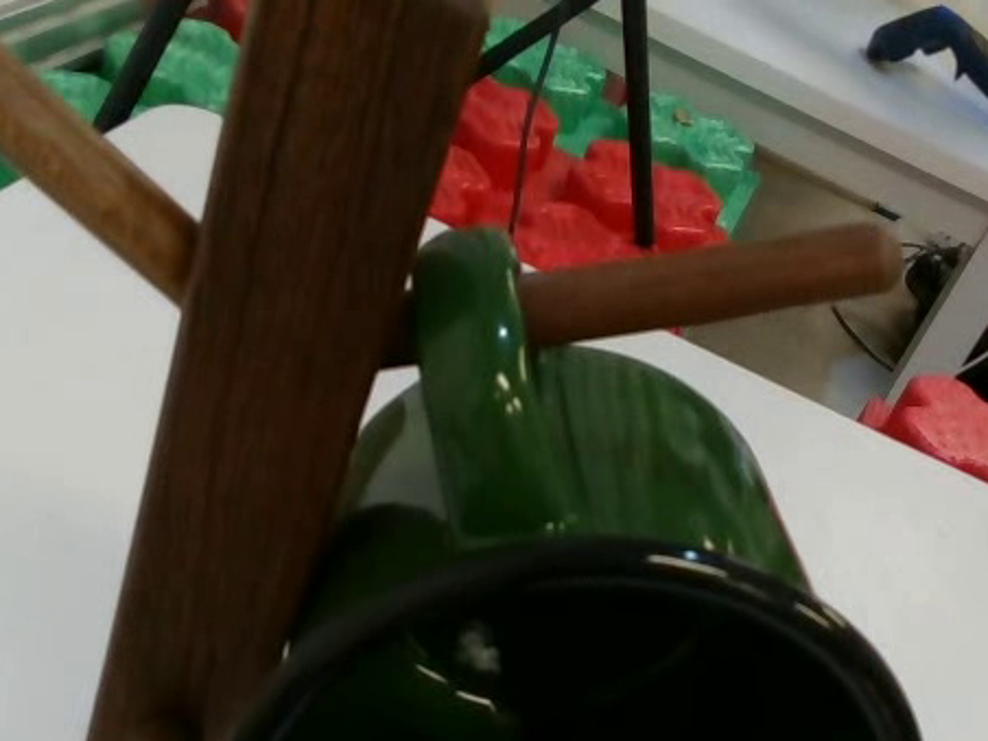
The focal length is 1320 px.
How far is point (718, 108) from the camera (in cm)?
126.4
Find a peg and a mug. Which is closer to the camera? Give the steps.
Peg: at (735, 283), depth ≈ 15.8 cm
Mug: at (580, 718), depth ≈ 24.3 cm
Compare the depths: 15.8 < 24.3
Answer: peg
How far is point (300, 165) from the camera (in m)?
0.140
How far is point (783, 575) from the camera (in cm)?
16.1
